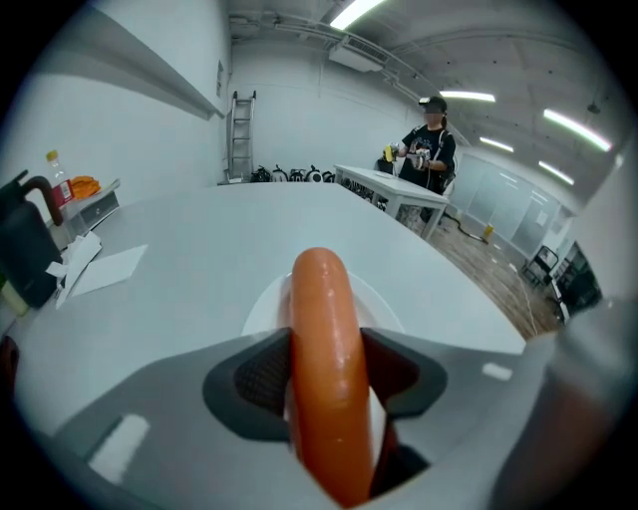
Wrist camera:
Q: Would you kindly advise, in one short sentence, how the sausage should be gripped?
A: Grip it gently around the middle so that it isn't squashed or dropped.
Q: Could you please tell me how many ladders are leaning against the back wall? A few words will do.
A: Just one ladder
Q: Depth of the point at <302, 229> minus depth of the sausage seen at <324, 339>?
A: 15.5 centimetres
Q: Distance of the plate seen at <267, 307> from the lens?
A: 11.8 centimetres
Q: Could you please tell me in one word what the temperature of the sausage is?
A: Unknown
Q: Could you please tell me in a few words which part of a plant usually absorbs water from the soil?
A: The plant's roots
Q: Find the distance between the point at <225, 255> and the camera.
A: 17.4 centimetres
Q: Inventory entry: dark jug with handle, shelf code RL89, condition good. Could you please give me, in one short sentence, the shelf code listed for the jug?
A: The shelf code listed for the jug is RL89.
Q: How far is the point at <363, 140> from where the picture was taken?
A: 271.9 centimetres
